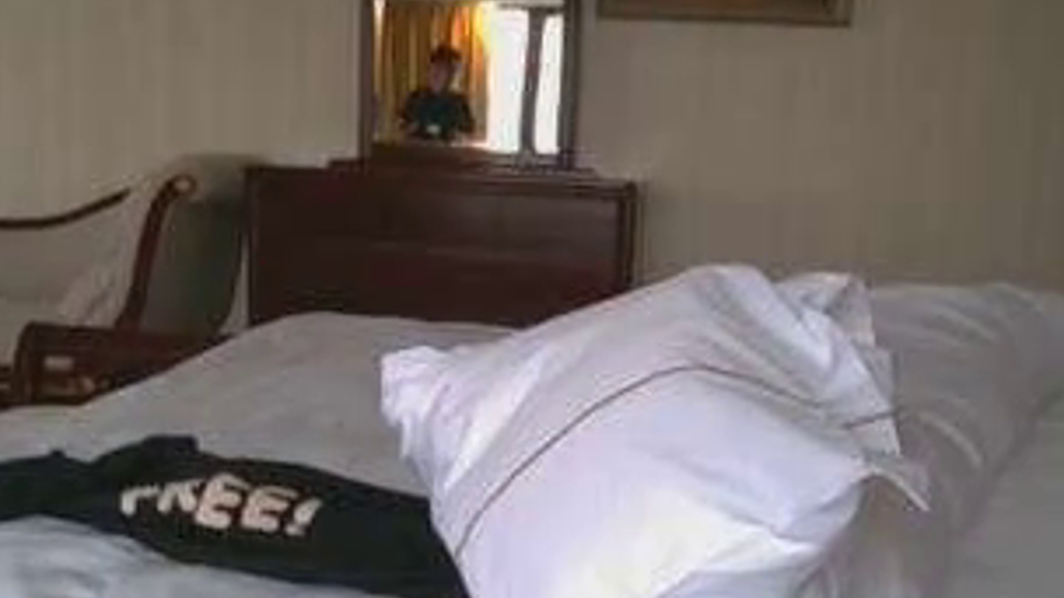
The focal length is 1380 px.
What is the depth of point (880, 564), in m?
1.013
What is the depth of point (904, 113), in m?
4.248
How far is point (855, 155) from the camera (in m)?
4.282
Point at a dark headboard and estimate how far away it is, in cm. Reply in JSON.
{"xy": [460, 246], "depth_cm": 398.4}
